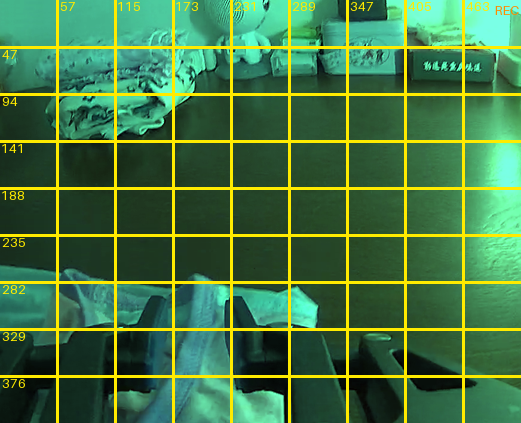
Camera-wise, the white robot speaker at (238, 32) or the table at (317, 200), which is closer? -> table
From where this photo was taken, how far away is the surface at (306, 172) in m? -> 0.347
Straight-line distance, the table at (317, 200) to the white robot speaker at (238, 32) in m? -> 0.322
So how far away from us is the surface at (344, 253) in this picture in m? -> 0.266
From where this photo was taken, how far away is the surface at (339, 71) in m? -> 0.525
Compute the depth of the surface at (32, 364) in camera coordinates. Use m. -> 0.079
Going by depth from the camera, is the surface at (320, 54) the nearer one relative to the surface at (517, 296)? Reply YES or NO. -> NO.
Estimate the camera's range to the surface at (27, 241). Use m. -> 0.310
